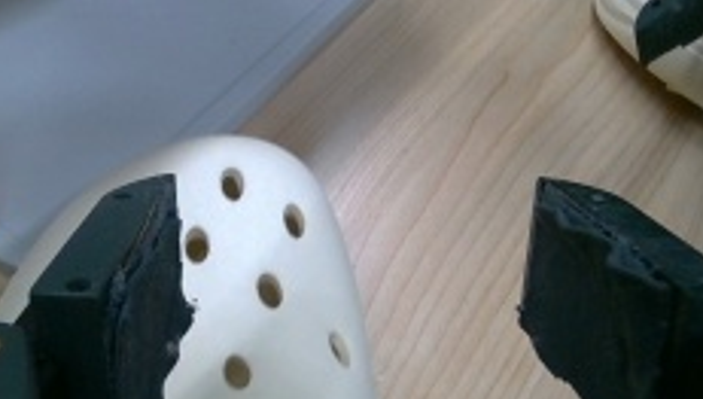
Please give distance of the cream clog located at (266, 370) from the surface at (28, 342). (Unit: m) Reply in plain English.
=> It's about 0.076 metres.
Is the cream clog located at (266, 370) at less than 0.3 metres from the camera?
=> Yep
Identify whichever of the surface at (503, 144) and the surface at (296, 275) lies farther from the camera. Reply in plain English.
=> The surface at (503, 144) is more distant.
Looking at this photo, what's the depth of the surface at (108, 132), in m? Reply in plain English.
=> Maybe 0.240 metres.
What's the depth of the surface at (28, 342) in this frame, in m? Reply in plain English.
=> 0.068 metres.
